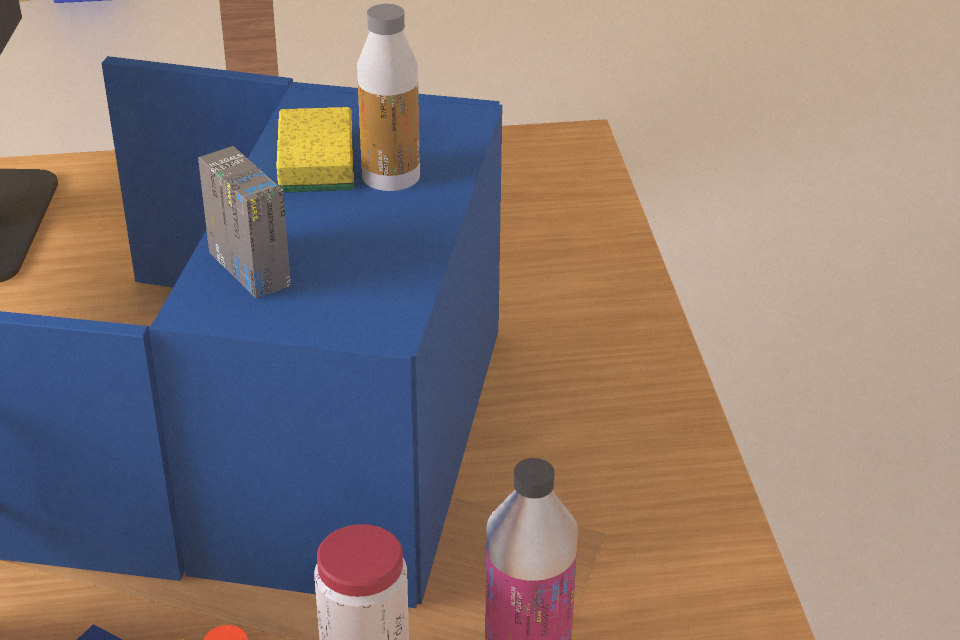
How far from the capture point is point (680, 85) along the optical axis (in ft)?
12.117

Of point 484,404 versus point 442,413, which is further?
point 484,404

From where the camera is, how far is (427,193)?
1.330 m

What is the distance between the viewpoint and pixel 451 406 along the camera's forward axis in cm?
135.2

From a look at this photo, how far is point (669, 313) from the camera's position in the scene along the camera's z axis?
163.9 centimetres

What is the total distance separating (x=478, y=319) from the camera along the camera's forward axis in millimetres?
1456

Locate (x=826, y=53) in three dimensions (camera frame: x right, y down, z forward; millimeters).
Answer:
(844, -649, 3827)

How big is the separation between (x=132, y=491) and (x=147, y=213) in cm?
42.6

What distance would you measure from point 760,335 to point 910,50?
126.4 cm

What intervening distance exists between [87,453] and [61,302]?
0.433 metres

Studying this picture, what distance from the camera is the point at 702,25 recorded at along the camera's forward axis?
3.944 metres

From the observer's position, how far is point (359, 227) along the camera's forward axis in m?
1.288

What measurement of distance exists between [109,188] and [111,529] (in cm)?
63.1

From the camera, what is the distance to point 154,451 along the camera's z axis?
4.067ft

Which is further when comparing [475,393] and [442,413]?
[475,393]

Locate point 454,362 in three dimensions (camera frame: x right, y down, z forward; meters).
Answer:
(-0.022, 0.036, 1.341)

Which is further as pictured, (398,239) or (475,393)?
(475,393)
